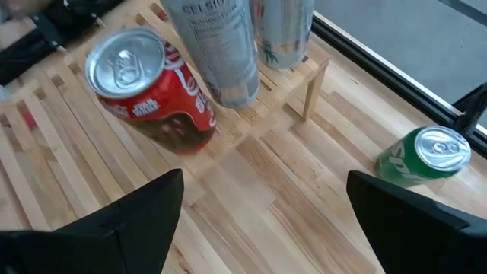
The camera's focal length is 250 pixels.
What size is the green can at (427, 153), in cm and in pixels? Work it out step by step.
Physical size ~ 12.7 cm
Edge pixels: (375, 167), (469, 143)
Apparent size = sqrt((469 - 375)**2 + (167 - 143)**2) = 97 px
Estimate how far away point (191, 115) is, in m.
0.200
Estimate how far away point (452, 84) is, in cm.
127.7
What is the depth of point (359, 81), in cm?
44.8
